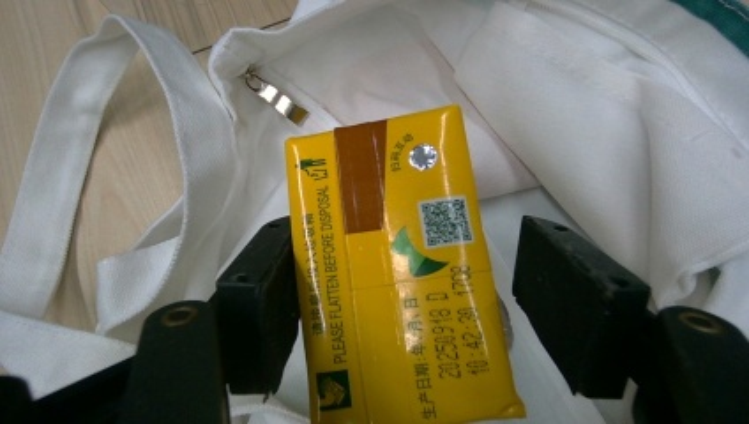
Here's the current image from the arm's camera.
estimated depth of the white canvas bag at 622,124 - 15.9 cm.
